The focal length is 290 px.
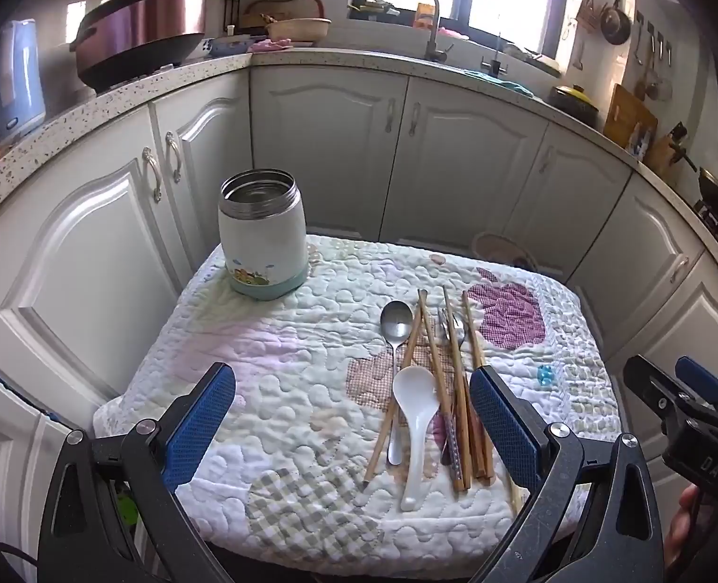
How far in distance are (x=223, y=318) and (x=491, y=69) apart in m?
1.324

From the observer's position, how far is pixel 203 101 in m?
0.469

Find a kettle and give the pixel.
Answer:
[9, 77]

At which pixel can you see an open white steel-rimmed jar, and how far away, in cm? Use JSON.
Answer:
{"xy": [262, 237], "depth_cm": 27.6}

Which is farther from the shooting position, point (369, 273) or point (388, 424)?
point (369, 273)

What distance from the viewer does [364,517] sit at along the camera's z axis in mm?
189

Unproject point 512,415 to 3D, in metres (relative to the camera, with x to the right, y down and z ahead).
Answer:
(0.049, 0.039, 0.077)

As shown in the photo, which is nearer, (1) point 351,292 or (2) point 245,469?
(2) point 245,469

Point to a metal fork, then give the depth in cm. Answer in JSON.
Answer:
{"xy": [457, 329], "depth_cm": 33.1}

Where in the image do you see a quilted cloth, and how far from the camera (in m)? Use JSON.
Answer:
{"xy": [271, 360], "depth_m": 0.285}

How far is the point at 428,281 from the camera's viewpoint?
1.267 feet

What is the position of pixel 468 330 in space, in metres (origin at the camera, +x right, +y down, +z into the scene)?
(0.135, 0.048, 0.338)

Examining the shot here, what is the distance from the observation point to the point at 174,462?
0.193 feet

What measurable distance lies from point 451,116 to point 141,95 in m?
0.767

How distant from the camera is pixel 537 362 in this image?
1.032ft

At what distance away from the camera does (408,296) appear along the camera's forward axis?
36.4 centimetres

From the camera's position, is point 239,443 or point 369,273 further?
point 369,273

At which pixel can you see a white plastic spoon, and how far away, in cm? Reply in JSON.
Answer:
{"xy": [415, 407], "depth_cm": 26.3}

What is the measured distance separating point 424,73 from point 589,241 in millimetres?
962

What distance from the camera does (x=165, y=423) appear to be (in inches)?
2.61

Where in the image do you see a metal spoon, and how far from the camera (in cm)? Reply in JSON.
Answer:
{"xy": [396, 318], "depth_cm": 32.8}

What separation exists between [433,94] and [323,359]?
0.762 m

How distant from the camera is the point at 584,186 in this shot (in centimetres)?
77.7
